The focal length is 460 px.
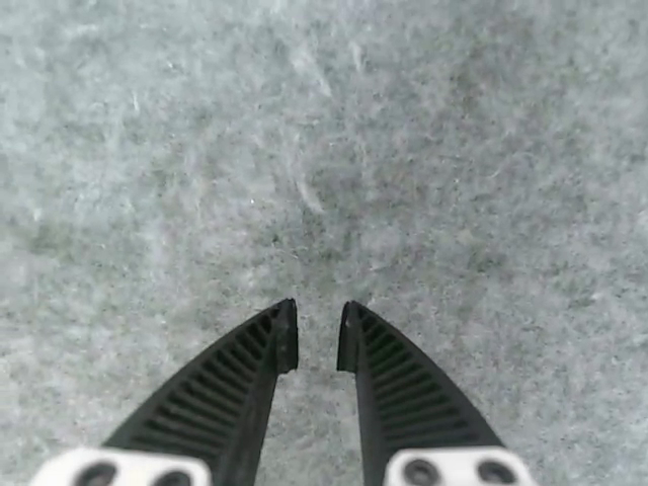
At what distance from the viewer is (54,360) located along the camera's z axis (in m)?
0.145

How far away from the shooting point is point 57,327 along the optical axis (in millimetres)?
144

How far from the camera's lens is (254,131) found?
0.447 feet

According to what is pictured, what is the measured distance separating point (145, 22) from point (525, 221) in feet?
0.416

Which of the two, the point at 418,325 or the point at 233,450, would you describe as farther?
the point at 418,325

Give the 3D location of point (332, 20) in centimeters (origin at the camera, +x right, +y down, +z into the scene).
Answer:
(0.4, -6.2, 13.2)

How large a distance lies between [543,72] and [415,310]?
8.0 centimetres

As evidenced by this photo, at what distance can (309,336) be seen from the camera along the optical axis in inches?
5.71

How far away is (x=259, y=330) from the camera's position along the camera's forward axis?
0.376 ft

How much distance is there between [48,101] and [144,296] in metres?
0.063

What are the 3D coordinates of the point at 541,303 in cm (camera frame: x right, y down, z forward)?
(7.0, 2.1, 14.5)

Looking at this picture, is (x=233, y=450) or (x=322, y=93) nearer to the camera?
(x=233, y=450)

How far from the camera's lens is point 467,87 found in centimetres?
13.6

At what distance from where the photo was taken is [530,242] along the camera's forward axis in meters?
0.143

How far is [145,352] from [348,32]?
0.115 meters

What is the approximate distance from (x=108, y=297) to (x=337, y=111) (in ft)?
0.295

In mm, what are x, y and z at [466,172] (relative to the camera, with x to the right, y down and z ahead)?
(45, -20, 139)

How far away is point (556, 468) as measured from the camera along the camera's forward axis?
153 mm

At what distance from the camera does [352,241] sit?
0.141 m

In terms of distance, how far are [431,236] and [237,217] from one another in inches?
2.36

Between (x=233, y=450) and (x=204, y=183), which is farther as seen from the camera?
(x=204, y=183)
